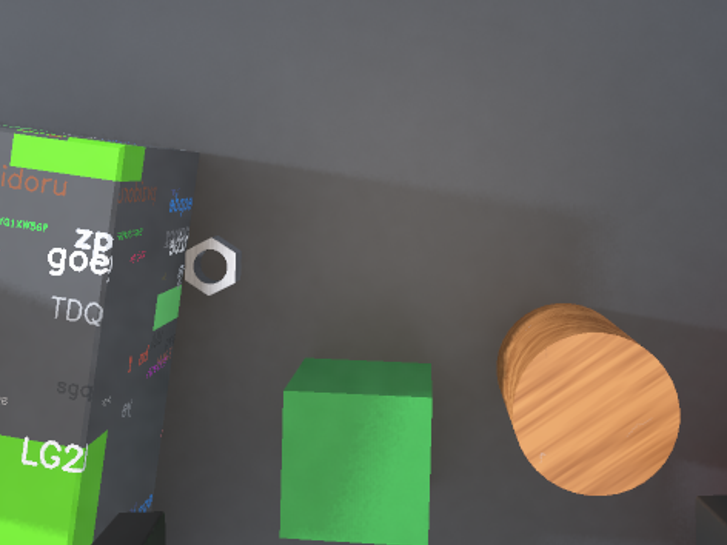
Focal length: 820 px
State the lateral offset of the block at pixel (x=356, y=451) with respect to the gripper tips. (Unit: centimetres) Positive means right.
-1.4
What horizontal-and-vertical displacement aligns the gripper with the cylinder, in centimetres? Positive means right and down.
3.3, -2.0
How far ahead of the fingertips, in the direction they point, is the nut, in centimetres?
5.9
Is the gripper to the left of the nut in the image?
no
How far does the TCP still need to travel forward to reach the level of the cylinder, in centimetres?
1.8
